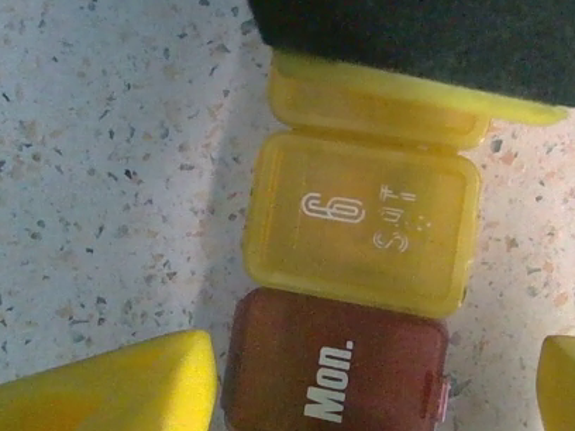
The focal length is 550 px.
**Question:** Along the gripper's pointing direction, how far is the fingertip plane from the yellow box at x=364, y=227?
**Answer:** approximately 1.3 cm

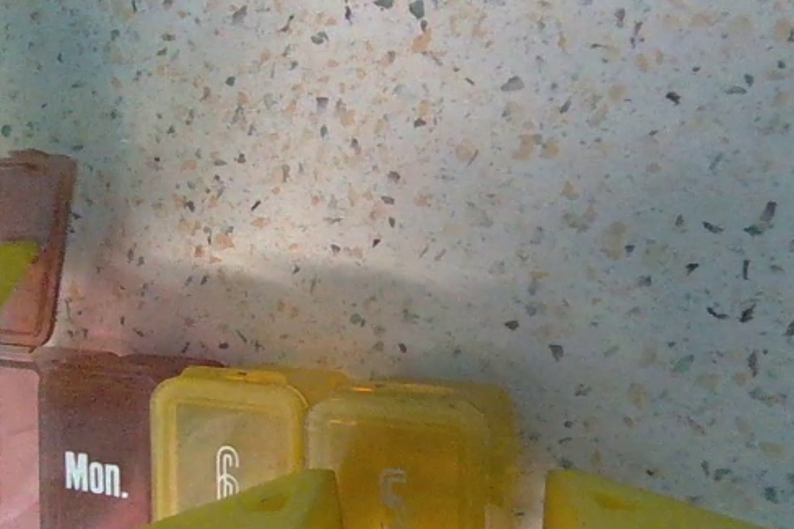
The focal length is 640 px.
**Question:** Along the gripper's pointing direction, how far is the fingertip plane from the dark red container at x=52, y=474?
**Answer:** approximately 2.0 cm

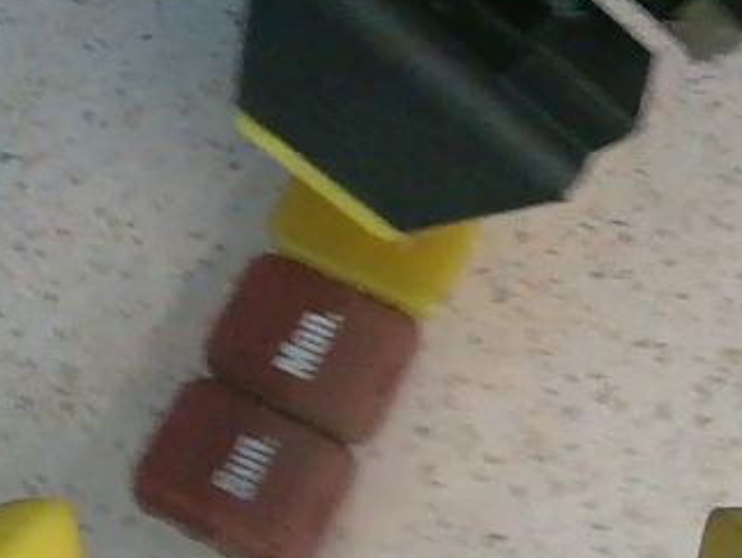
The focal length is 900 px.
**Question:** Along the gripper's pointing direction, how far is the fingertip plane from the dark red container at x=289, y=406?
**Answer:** approximately 7.3 cm

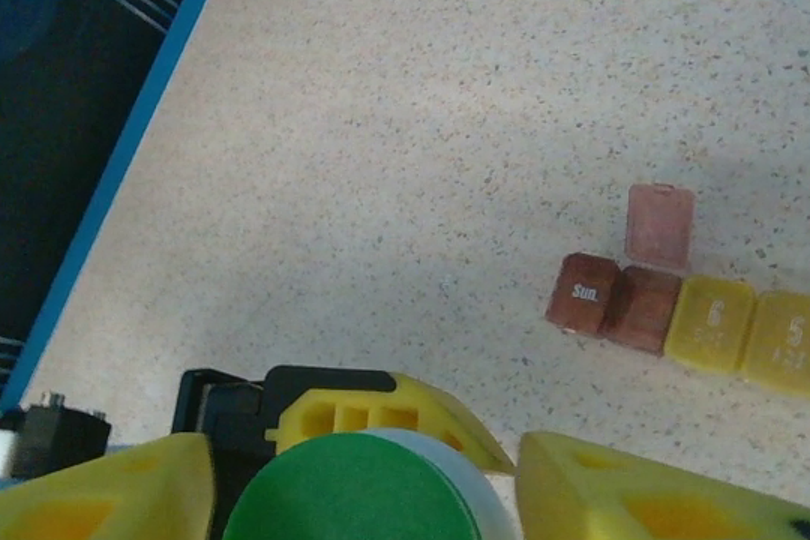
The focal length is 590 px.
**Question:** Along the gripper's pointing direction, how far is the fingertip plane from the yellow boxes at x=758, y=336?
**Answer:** approximately 13.2 cm

